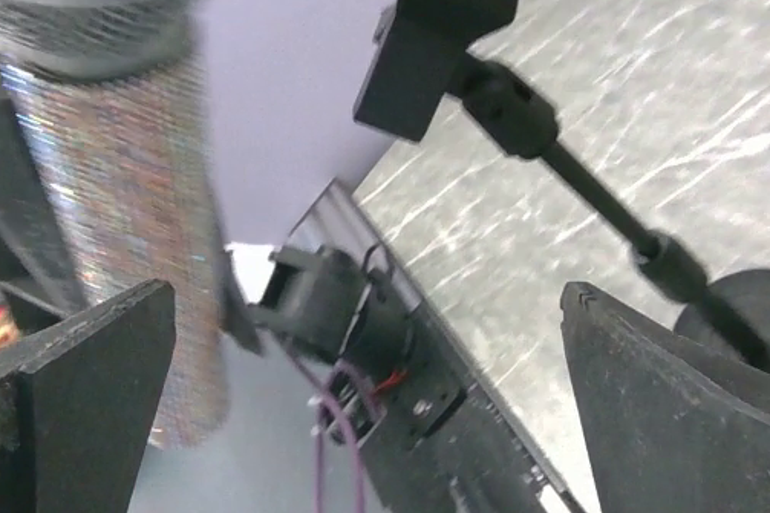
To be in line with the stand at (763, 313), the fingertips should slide 0.224 m right.
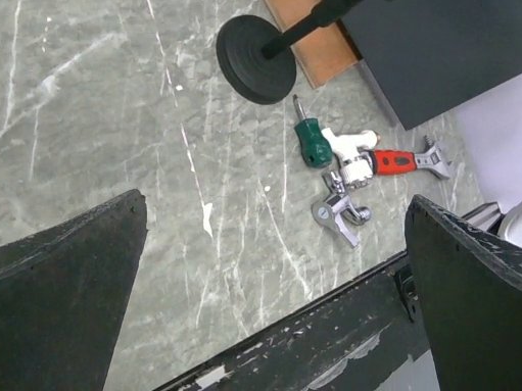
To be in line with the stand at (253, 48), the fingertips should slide 0.042 m left.
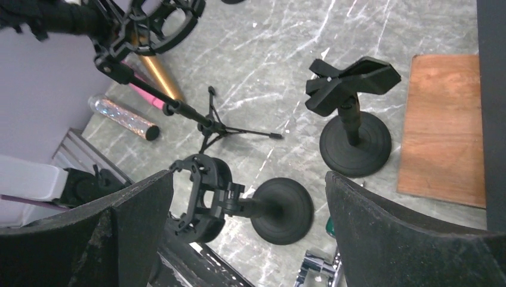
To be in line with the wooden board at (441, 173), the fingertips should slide 0.261 m right.
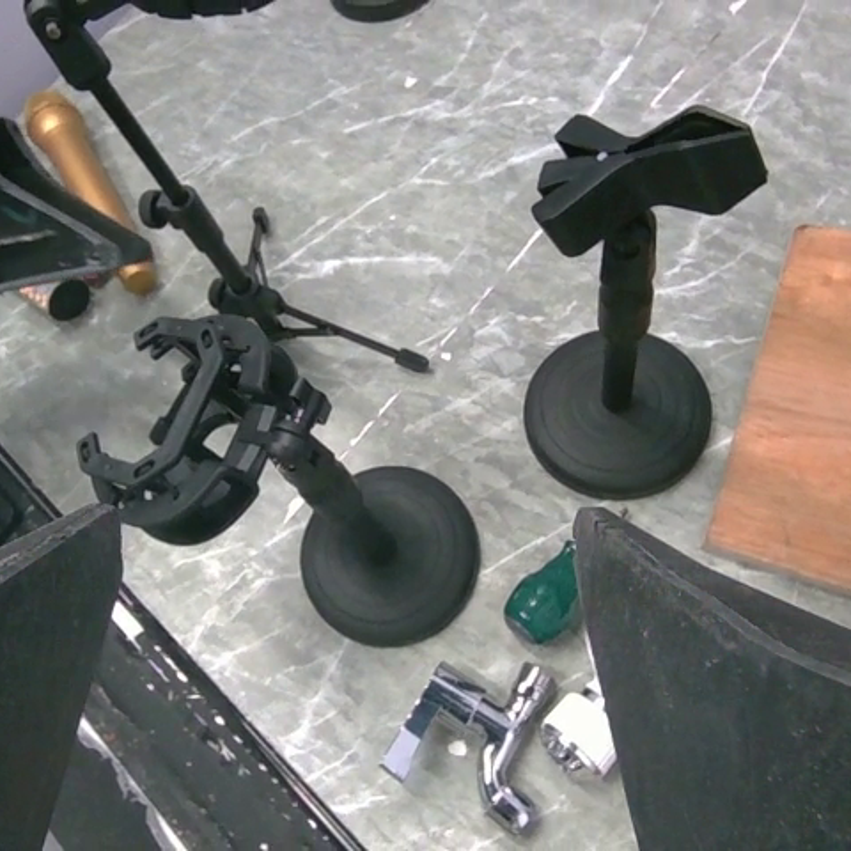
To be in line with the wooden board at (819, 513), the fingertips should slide 0.246 m right.
